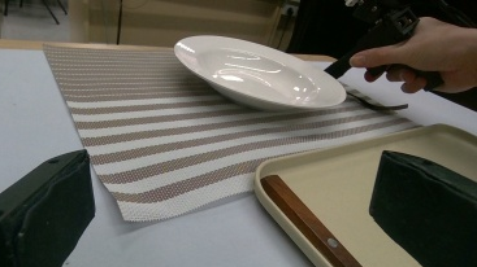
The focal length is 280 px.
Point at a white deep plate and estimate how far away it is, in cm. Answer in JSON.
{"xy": [261, 77], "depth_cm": 39.7}
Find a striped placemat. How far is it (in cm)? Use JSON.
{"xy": [180, 144], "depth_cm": 23.2}
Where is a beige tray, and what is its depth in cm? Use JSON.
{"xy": [328, 175], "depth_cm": 23.9}
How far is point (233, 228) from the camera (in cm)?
17.5
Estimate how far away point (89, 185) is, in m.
0.088
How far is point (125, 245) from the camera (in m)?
0.151
